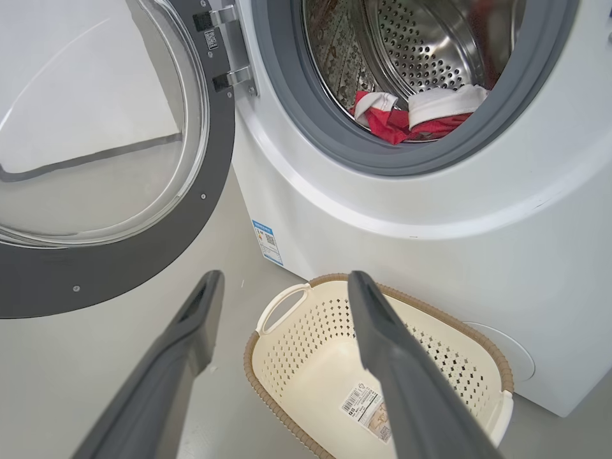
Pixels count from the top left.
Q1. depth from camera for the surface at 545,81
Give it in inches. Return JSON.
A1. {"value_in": 10.2}

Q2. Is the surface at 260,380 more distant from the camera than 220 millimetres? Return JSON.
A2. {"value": true}

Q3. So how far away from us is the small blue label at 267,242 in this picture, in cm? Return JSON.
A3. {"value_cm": 71.2}

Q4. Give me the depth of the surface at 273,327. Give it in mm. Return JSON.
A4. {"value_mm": 464}

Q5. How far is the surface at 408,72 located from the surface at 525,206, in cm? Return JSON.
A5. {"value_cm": 46.2}

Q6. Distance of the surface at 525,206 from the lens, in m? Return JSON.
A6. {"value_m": 0.307}

